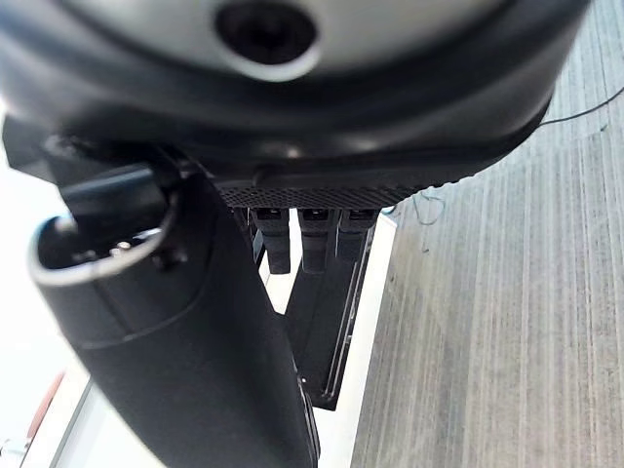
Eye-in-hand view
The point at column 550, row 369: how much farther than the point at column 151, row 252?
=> The camera's distance to the point at column 550, row 369 is greater than its distance to the point at column 151, row 252 by 55.0 cm.
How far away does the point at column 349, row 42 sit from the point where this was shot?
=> From the lens, the point at column 349, row 42 is about 4.3 cm away.
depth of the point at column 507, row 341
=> The range from the camera to the point at column 507, row 341 is 67.1 cm.
